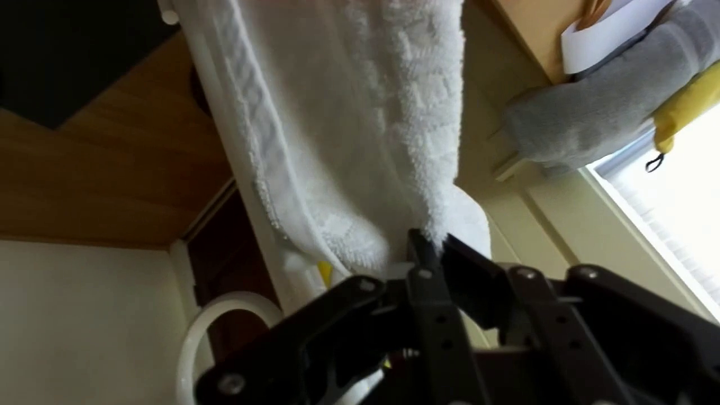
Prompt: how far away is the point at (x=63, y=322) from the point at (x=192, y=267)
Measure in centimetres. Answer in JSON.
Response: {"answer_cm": 51}

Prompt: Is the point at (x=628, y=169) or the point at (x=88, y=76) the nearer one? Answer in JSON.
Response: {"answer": "point at (x=628, y=169)"}

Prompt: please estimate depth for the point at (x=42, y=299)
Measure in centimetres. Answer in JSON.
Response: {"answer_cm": 152}

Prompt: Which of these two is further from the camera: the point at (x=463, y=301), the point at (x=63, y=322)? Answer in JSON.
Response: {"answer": "point at (x=63, y=322)"}

